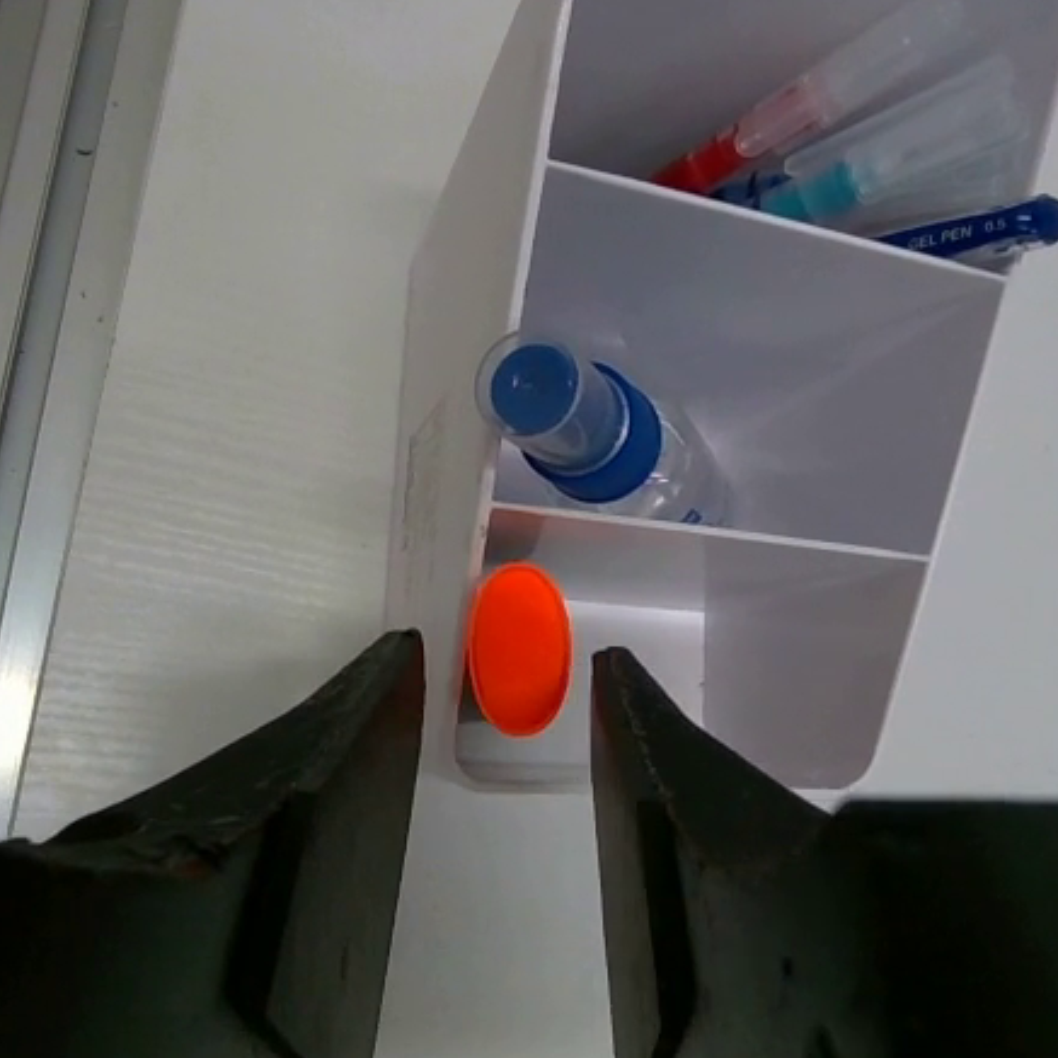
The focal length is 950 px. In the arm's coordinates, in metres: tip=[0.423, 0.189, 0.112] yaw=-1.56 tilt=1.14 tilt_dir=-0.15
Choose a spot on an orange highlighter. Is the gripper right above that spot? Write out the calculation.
Orange highlighter: at (521, 628)
Going straight down, the gripper lands at: (501, 664)
Error right in the picture ≈ 0.000 m
Error up in the picture ≈ 0.004 m
Picture right, in the arm's axes = (cos(yaw), sin(yaw)) = (cos(-1.56), sin(-1.56)) = (0.011, -1.000)
Picture up, in the arm's axes = (-sin(yaw), cos(yaw)) = (1.000, 0.011)
Move = error right × picture right + error up × picture up = 0.000 × (0.011, -1.000) + 0.004 × (1.000, 0.011) = (0.004, 0.000) m
Goal = tip + move = (0.423, 0.189) + (0.004, 0.000) = (0.427, 0.189) m
Distance to move = √(0.004² + 0.000²) = 0.004 m
Lined up (within 0.02 m)? 0.004 < 0.02, so yes
